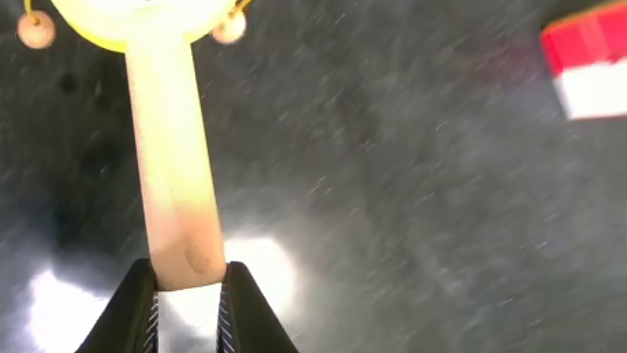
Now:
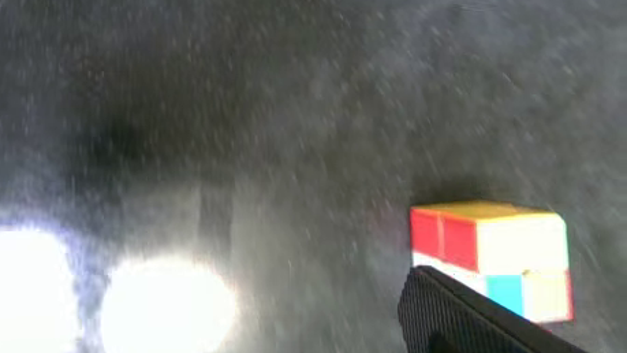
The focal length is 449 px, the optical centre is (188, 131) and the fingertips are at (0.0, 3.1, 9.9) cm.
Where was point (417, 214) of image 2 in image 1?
[552, 32]
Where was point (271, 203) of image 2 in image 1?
[398, 72]
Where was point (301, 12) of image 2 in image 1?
out of view
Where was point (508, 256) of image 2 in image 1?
out of view
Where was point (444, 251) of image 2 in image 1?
[609, 52]
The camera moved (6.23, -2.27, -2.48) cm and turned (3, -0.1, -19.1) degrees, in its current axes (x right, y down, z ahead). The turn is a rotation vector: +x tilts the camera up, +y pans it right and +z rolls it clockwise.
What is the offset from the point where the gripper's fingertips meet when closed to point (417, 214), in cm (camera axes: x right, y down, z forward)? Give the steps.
Same point in image 1: (552, 32)
Lens distortion: small
With the camera's turn undone = (552, 32) rotated by (-3, 0.1, 19.1) degrees = (561, 180)
Parallax in x = 561 - 417 = 144 px
Pixels from centre = 561 - 188 = 373 px
Depth = (focal length · move right - pixels from centre · move ahead) / parallax = (449 · 6.23 - 373 · (-2.48)) / 144 = (2797.27 - (-925.04)) / 144 = 3722.31 / 144 = 25.8 cm
Right of the camera = (x - centre x) · depth / focal length = (417 - 188) · 25.8 / 449 = 13.2 cm
Down from the camera = (y - centre y) · depth / focal length = (214 - 131) · 25.8 / 449 = 4.8 cm
From the fingertips = (right, down, depth) - fingertips = (13.2, 4.8, 25.8) - (0.0, 3.1, 9.9) = (13.2, 1.7, 15.9) cm
Between the fingers? no
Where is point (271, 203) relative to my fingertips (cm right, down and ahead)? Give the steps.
Same point in image 1: (398, 72)
Lens distortion: small
With the camera's turn undone = (398, 72) rotated by (-3, 0.1, 19.1) degrees = (403, 167)
Parallax in x = 403 - 271 = 132 px
Pixels from centre = 403 - 188 = 215 px
Depth = (focal length · move right - pixels from centre · move ahead) / parallax = (449 · 6.23 - 215 · (-2.48)) / 132 = (2797.27 - (-533.2)) / 132 = 3330.47 / 132 = 25.2 cm
Right of the camera = (x - centre x) · depth / focal length = (271 - 188) · 25.2 / 449 = 4.7 cm
Down from the camera = (y - centre y) · depth / focal length = (203 - 131) · 25.2 / 449 = 4.0 cm
From the fingertips = (right, down, depth) - fingertips = (4.7, 4.0, 25.2) - (0.0, 3.1, 9.9) = (4.7, 0.9, 15.3) cm
Between the fingers? no
